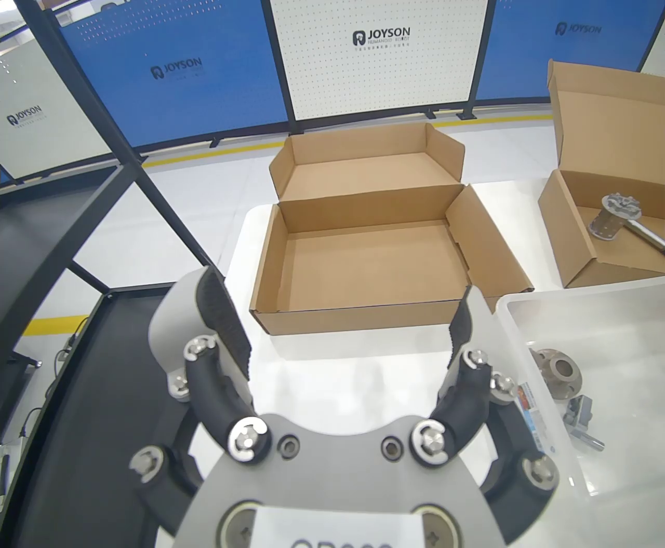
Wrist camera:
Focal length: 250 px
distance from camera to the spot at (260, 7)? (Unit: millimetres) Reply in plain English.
Close to 1353 mm.
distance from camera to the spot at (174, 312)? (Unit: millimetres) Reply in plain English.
Close to 85 mm.
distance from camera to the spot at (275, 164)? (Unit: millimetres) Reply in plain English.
Close to 438 mm.
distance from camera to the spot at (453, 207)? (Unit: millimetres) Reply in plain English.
Close to 418 mm.
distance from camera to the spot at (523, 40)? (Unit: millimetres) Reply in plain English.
Close to 1538 mm.
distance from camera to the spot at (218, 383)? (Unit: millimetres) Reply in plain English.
Close to 76 mm.
